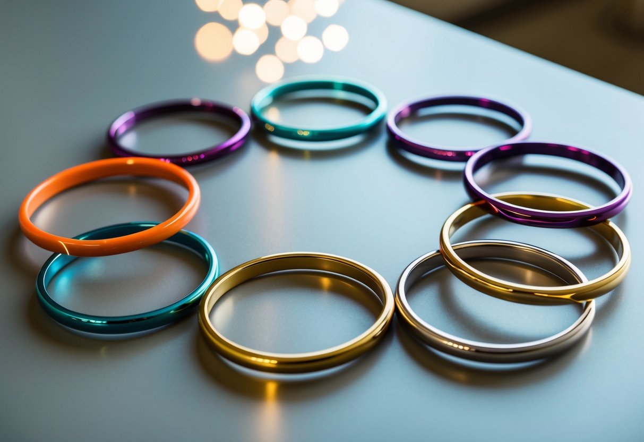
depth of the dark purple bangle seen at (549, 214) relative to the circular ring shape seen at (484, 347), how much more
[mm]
53 millimeters
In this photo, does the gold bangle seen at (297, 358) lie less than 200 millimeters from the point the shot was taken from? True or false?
false
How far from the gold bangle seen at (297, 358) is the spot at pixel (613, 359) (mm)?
104 millimeters
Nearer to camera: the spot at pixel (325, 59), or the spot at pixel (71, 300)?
the spot at pixel (71, 300)
